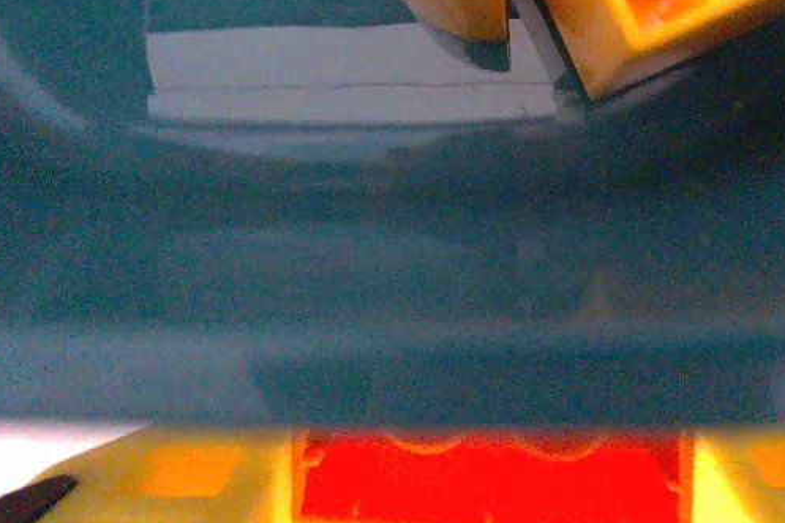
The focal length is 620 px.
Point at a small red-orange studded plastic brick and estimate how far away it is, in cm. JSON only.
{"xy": [490, 474], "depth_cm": 8.6}
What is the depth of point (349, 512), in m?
0.084
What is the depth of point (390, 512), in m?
0.083
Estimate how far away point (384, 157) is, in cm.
9.5
